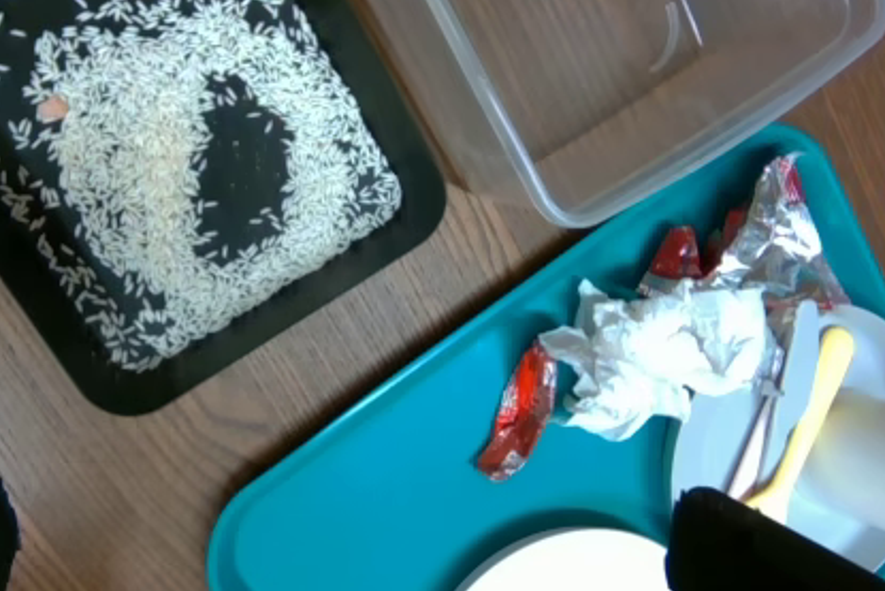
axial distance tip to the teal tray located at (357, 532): 200 mm
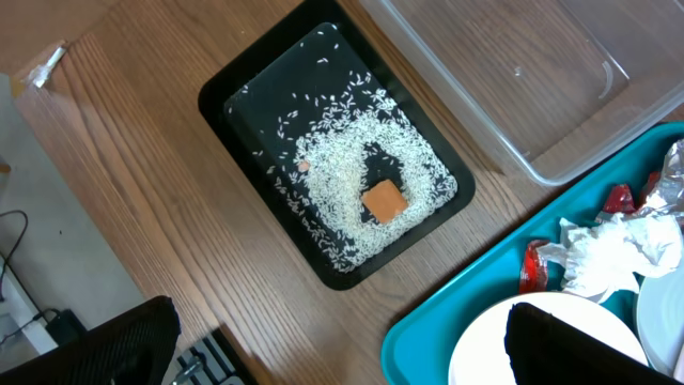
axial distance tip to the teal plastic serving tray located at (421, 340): 202 mm
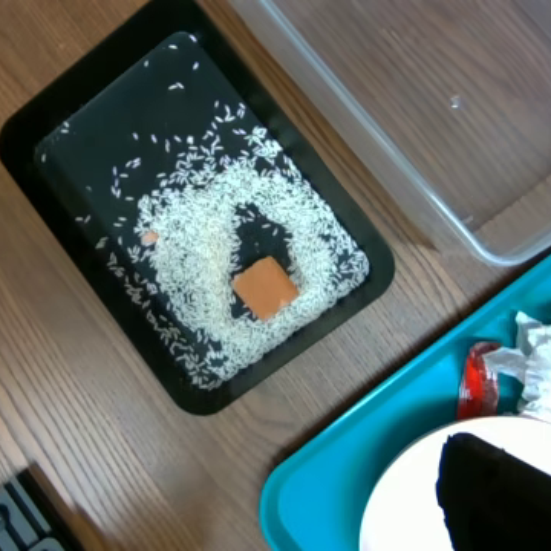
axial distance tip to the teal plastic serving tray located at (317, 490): 201 mm
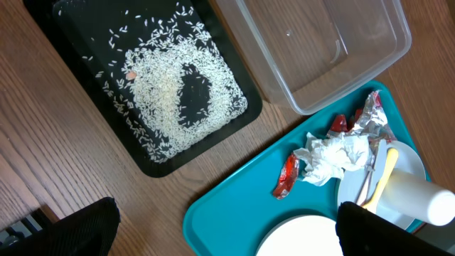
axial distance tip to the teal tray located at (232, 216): 199 mm
